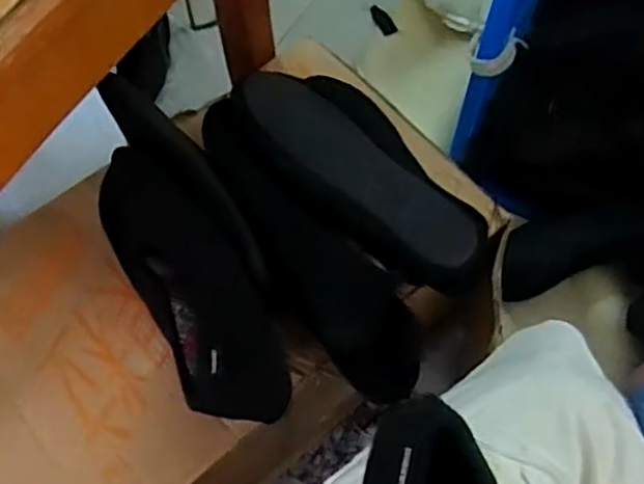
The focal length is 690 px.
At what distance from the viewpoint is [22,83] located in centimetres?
45.5

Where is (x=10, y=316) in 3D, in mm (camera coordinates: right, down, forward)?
(-289, 69, 641)

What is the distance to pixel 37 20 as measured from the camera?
0.437 meters

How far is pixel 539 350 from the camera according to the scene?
1.716ft

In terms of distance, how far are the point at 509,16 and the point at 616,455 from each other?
19.70 inches

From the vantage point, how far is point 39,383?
60.5 cm

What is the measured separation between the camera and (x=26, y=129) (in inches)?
19.44

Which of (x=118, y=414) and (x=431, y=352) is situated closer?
(x=118, y=414)

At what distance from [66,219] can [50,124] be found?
0.182 metres

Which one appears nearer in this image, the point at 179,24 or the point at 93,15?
the point at 93,15

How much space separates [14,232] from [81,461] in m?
0.243

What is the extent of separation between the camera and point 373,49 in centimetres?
115.0

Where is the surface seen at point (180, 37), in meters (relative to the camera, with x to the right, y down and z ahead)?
(-0.233, -0.336, 1.138)

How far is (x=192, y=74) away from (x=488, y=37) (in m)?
0.530

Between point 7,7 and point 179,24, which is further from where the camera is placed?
point 179,24

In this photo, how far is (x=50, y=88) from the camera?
49.3 centimetres

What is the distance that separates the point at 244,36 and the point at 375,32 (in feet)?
1.544

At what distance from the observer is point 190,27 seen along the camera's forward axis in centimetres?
116.5

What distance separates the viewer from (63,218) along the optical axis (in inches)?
26.86

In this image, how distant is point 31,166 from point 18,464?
1.421ft

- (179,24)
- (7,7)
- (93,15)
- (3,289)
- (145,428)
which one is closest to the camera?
(7,7)

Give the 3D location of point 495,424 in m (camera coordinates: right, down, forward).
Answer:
(0.118, 0.124, 0.471)

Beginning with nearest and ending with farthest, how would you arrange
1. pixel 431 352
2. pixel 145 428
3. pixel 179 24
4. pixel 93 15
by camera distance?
1. pixel 93 15
2. pixel 145 428
3. pixel 431 352
4. pixel 179 24
